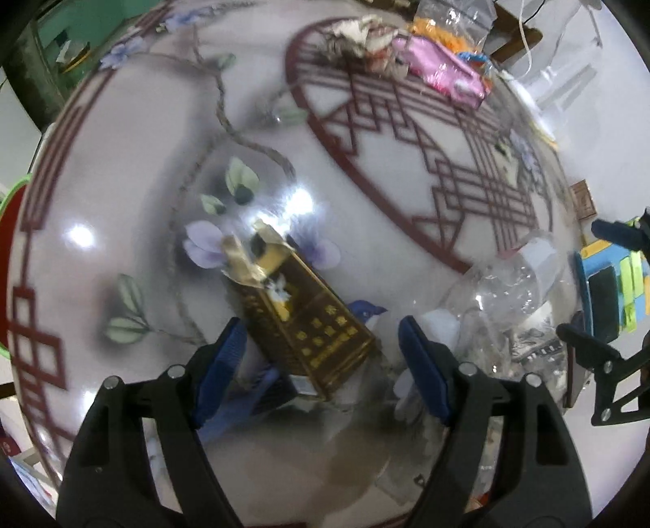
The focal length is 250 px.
Which is at less depth: the point at (268, 127) or the point at (291, 273)?
point at (291, 273)
Tell me whether the point at (213, 55) is closer to the camera than the point at (263, 300).
No
Which of the two, the patterned tabletop at (134, 134) or the point at (412, 335), is further from the camera?
patterned tabletop at (134, 134)
